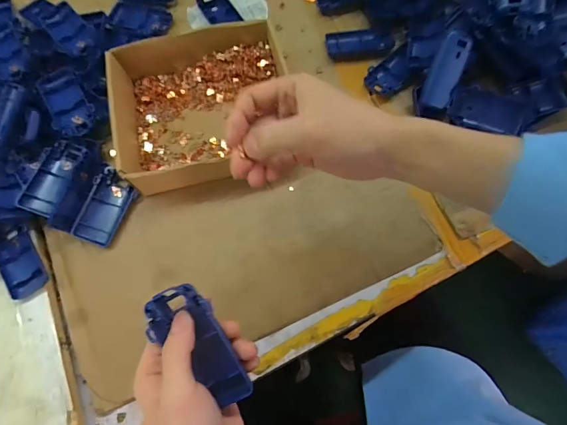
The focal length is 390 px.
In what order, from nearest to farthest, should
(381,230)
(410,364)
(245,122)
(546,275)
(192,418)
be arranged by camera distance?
1. (192,418)
2. (245,122)
3. (381,230)
4. (410,364)
5. (546,275)

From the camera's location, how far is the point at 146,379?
0.913 feet

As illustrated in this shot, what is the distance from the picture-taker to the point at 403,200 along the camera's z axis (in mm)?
459

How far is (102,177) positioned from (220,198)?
148 mm

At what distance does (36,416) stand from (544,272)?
1126 mm

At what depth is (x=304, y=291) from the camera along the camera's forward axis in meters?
0.465

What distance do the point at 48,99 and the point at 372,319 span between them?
0.482 metres

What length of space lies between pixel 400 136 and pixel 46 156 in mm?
441

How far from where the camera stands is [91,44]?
1.765 ft

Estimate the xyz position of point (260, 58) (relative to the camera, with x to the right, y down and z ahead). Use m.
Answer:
(-0.030, -0.205, 0.522)

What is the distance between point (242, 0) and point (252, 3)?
1.6 centimetres

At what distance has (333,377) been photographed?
1292mm

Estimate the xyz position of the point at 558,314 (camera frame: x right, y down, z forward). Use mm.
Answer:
(748, 278, 1019)

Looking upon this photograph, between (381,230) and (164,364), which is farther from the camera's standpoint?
(381,230)

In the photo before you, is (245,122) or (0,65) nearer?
(245,122)

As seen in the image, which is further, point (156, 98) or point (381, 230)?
point (156, 98)

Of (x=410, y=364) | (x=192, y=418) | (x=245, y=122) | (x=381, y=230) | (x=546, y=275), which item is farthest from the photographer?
(x=546, y=275)

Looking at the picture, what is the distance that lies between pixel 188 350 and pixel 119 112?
1.050ft

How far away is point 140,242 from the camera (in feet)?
1.630

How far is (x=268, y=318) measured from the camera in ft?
1.491

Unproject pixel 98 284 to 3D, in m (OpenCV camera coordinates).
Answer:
(-0.223, 0.087, 0.488)

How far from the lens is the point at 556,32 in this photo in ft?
1.427

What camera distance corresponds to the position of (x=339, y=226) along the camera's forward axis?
473 millimetres
